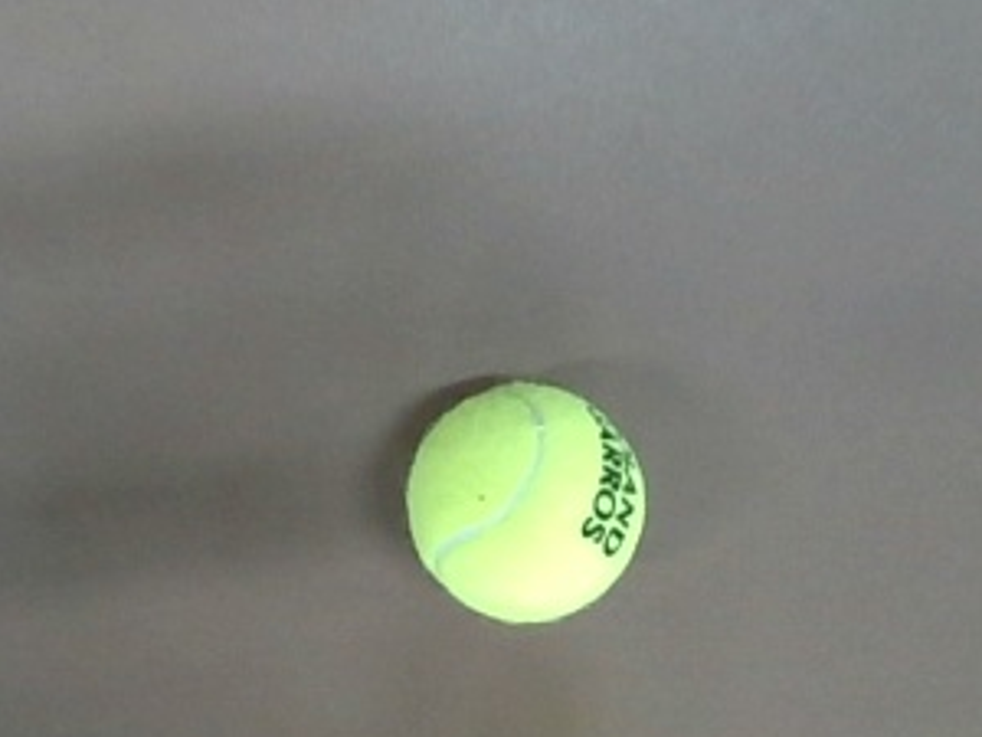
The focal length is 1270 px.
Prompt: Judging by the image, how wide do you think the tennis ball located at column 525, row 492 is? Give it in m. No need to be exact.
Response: That'd be about 0.06 metres.

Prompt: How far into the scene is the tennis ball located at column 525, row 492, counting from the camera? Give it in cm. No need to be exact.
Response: It's roughly 34 centimetres from the lens.

